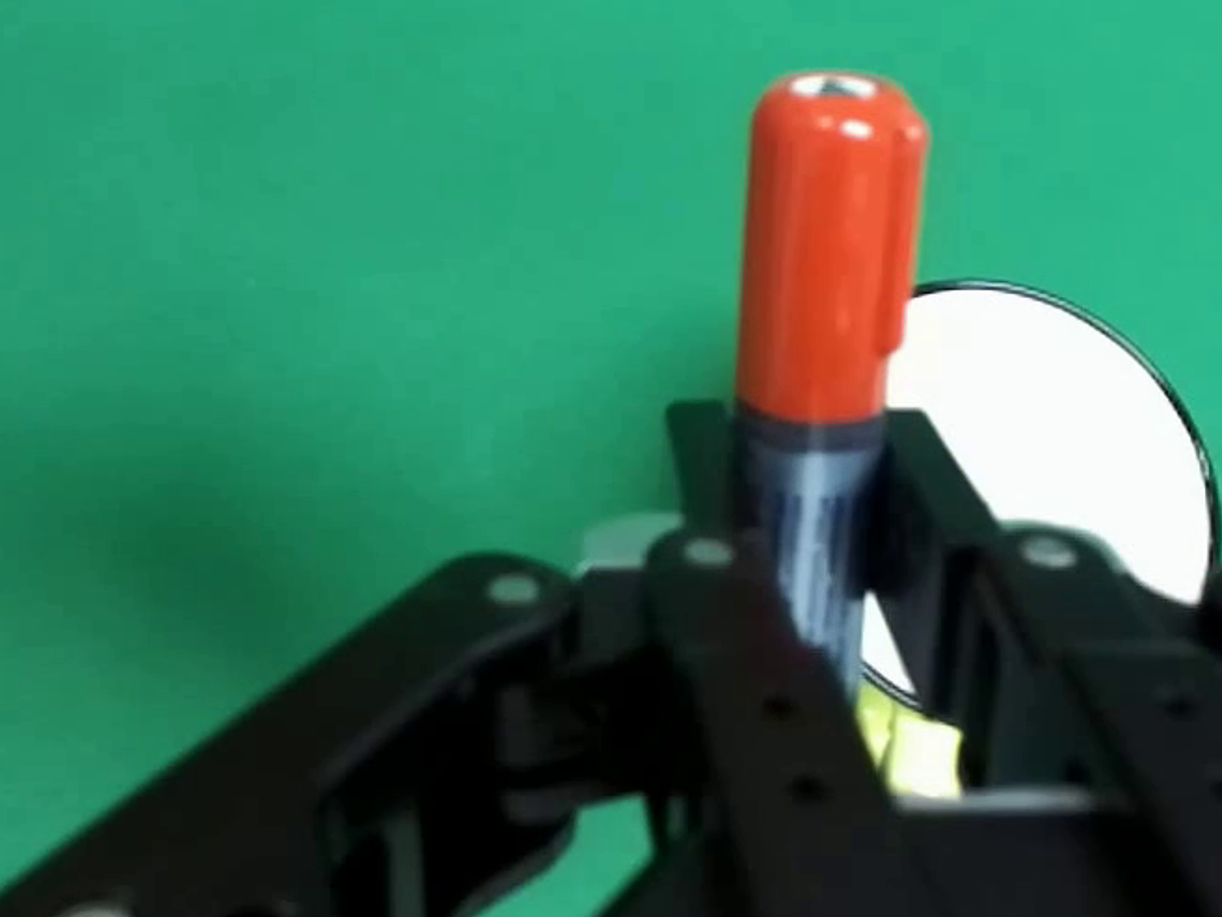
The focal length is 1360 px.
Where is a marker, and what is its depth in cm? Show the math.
Position in the image: (839, 132)
Edge pixels: (736, 371), (882, 386)
Size in the image = sqrt((882 - 736)^2 + (386 - 371)^2) = 147 px
Real size: about 1.6 cm
Distance = focal length * real size / size in the image = 1360 * 1.6 / 147 = 14.8 cm
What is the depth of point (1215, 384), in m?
0.387
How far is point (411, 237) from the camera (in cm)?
36.8
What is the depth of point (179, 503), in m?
0.339
